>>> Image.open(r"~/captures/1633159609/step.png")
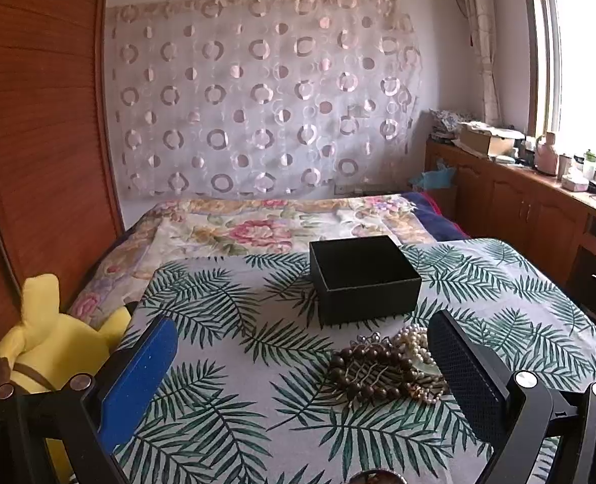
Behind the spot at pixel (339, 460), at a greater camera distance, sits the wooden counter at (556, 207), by 0.87 metres.
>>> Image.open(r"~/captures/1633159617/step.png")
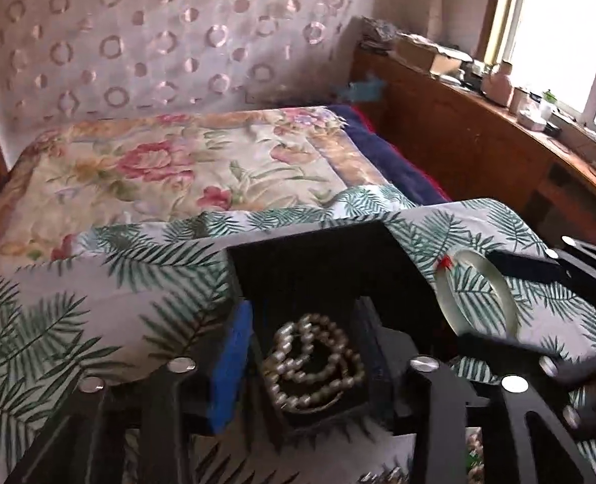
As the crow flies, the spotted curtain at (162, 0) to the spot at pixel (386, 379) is 1.95 metres.
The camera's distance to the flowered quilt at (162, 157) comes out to 0.91 metres.
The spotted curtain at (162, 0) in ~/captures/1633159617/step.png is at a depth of 1.22 metres.
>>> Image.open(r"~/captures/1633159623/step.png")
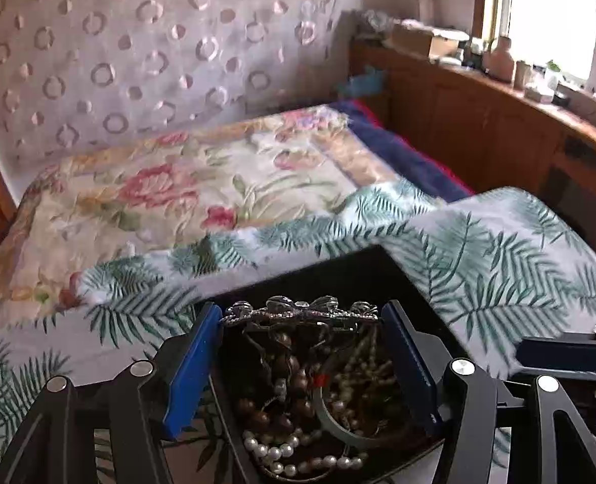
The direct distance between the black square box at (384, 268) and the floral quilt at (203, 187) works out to 0.77 metres.
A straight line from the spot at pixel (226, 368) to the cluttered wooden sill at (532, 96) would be 1.47 metres long.
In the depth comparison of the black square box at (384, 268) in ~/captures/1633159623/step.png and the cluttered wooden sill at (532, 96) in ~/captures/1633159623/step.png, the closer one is the black square box.
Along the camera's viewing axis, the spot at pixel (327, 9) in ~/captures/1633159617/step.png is 1.59 metres out.
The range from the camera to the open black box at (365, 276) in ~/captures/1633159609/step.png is 0.48 metres.
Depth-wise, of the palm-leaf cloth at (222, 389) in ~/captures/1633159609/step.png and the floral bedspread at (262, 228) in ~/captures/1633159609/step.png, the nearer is the palm-leaf cloth.
